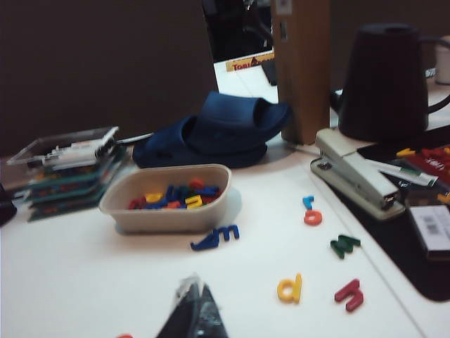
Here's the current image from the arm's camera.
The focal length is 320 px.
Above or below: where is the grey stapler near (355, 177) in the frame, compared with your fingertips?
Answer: Above
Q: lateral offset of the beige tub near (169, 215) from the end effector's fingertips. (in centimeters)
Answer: Left by 7.3 centimeters
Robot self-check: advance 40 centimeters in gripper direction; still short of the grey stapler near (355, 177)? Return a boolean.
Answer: False
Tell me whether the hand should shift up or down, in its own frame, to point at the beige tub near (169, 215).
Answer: Down
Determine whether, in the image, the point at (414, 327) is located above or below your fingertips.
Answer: Below
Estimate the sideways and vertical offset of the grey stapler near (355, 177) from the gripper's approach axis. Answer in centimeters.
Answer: Right by 16.7 centimeters, down by 14.6 centimeters
